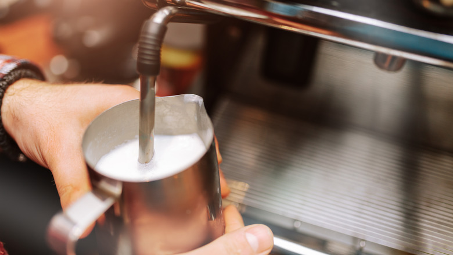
the black rubber grip seen at (150, 48) distance to camera = 10.4 inches
distance from camera to the steam wand seen at (153, 68) = 10.5 inches
point (63, 131) distance to camera = 15.6 inches
depth reading for point (260, 4) = 13.0 inches
viewer distance to point (345, 36) = 12.6 inches
